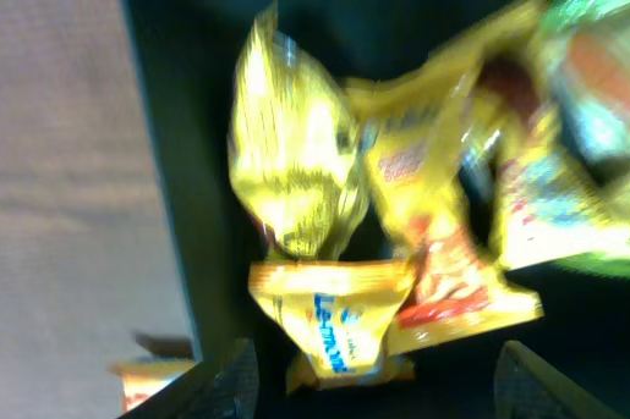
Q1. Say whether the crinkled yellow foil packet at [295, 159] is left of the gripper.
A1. Yep

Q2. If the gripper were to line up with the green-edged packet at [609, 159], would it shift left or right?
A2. The lateral correction needed for the green-edged packet at [609, 159] is to the right.

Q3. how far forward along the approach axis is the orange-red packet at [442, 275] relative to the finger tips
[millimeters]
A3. The gripper's remaining advance to be level with the orange-red packet at [442, 275] is 60mm.

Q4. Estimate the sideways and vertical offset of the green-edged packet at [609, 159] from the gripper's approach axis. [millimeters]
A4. The alignment correction needed for the green-edged packet at [609, 159] in the gripper's own frame is 103mm right and 20mm up.

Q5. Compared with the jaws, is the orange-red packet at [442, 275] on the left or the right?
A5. The side of the gripper that the orange-red packet at [442, 275] is on is the right.

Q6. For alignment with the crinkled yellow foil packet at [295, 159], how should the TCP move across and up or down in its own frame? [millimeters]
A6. The sideways and vertical offset from the gripper's axis to the crinkled yellow foil packet at [295, 159] is 33mm left and 21mm up.

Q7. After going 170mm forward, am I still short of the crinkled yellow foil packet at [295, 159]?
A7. Nope

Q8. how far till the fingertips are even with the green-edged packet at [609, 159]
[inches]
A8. Only counting the approach direction, the green-edged packet at [609, 159] is forward of the fingertip plane by 3.8in.

